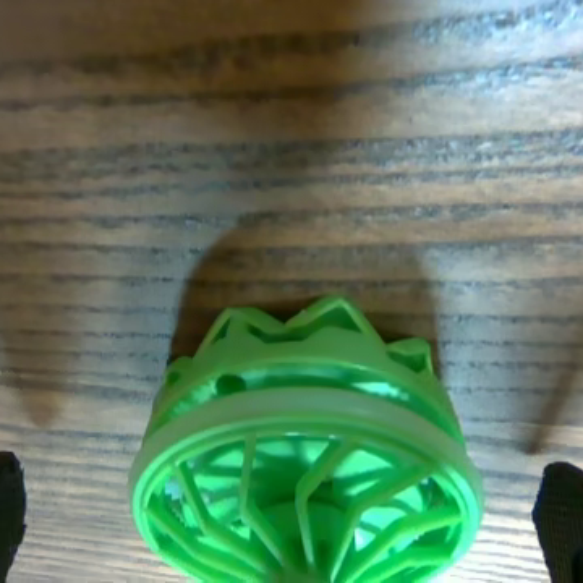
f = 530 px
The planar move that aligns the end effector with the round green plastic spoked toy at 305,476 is 0.4 cm to the right and 2.0 cm up.
